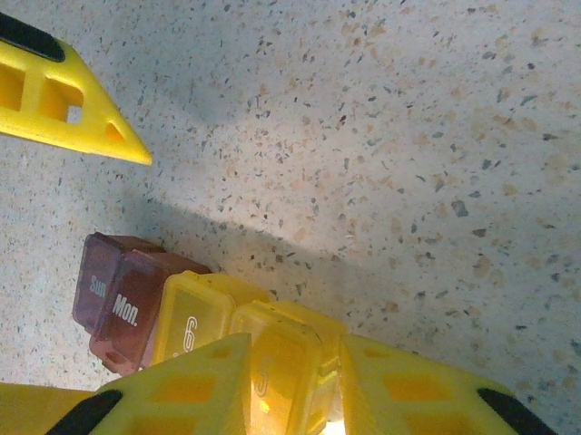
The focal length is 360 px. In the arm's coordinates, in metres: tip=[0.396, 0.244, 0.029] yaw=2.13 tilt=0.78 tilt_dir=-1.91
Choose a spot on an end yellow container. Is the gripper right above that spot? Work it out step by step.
End yellow container: pixel (286, 348)
Going straight down, the gripper lands at: (297, 352)
Gap right in the picture: about 0.000 m
Gap up in the picture: about 0.002 m
Picture right, in the arm's axes = (cos(yaw), sin(yaw)) = (cos(2.13), sin(2.13)) = (-0.531, 0.848)
Picture up, in the arm's axes = (-sin(yaw), cos(yaw)) = (-0.848, -0.531)
Move = gap right * picture right + gap up * picture up = 0.000 * (-0.531, 0.848) + 0.002 * (-0.848, -0.531) = (-0.002, -0.001) m
New position = tip + move = (0.396, 0.244) + (-0.002, -0.001) = (0.394, 0.243) m
Distance to move = sqrt((-0.002)^2 + (-0.001)^2) = 0.002 m
Lined up (within 0.02 m)? 0.002 < 0.02, so yes
